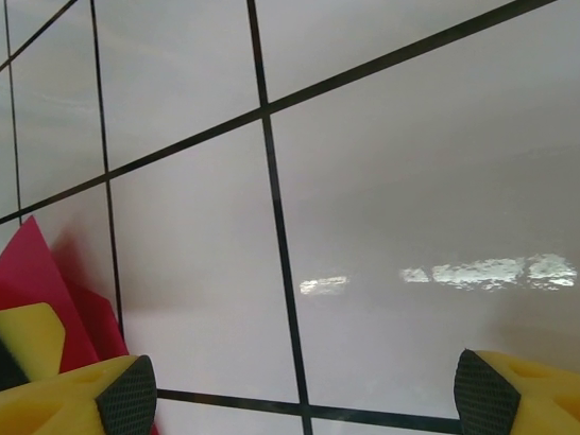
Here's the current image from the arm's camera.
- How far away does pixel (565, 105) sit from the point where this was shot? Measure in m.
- About 0.09 meters from the camera.
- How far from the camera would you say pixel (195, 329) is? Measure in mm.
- 165 millimeters from the camera.
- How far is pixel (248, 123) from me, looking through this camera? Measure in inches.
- The depth is 6 inches.
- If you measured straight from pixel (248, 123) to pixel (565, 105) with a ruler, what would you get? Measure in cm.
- About 10 centimeters, straight-line.
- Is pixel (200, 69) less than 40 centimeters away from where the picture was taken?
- Yes.
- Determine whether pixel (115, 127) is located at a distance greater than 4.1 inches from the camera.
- Yes.
